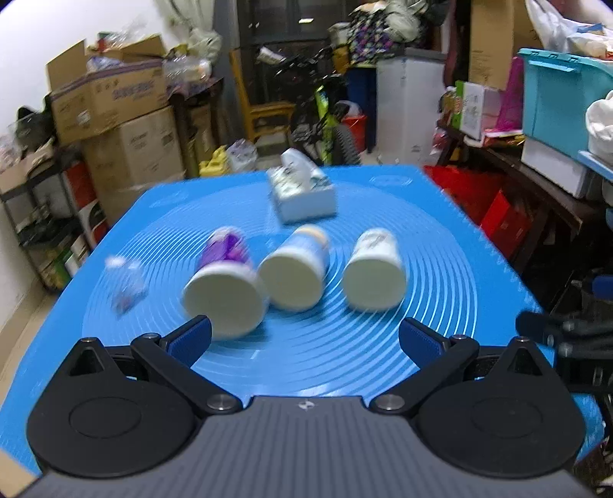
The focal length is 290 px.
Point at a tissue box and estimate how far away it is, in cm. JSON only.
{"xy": [302, 194], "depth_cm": 42.5}
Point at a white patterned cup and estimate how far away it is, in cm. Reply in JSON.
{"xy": [375, 274], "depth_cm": 26.5}
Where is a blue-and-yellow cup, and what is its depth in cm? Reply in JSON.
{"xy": [295, 278], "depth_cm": 28.1}
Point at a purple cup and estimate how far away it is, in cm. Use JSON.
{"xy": [224, 291], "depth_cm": 24.5}
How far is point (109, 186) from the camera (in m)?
0.922
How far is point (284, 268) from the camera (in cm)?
27.8
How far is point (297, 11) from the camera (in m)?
2.220
